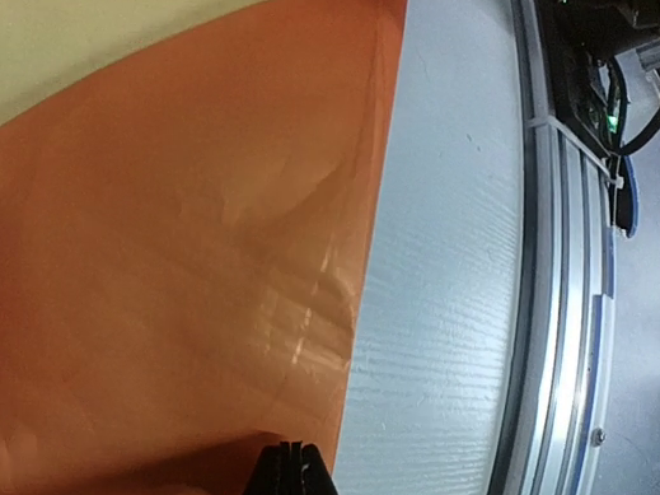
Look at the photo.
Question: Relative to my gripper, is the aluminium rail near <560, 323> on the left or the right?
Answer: The lateral correction needed for the aluminium rail near <560, 323> is to the right.

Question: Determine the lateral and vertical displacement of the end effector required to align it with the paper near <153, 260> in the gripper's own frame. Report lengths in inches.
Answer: The sideways and vertical offset from the gripper's axis to the paper near <153, 260> is 1.4 inches to the left and 1.5 inches up.

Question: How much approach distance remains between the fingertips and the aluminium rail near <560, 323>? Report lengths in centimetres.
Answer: For the fingertips to be even with the aluminium rail near <560, 323>, the arm must advance 8.9 centimetres.

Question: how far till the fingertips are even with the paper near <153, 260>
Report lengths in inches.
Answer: Moving straight along its axis, the tool tip reaches the level of the paper near <153, 260> after 1.0 inches.

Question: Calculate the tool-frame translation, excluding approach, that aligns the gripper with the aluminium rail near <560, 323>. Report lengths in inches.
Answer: The in-plane displacement from the gripper axis to the aluminium rail near <560, 323> amounts to 5.2 inches to the right and 1.3 inches down.

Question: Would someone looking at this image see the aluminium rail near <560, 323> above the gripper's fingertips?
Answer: Yes.

